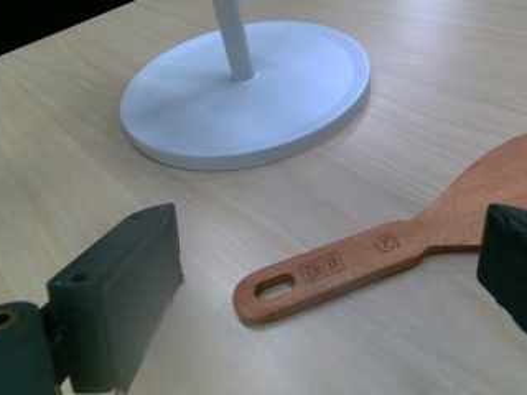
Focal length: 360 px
How broad is the handle seen at (333, 269) (millimeters)? Return JSON. Answer: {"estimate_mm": 23}
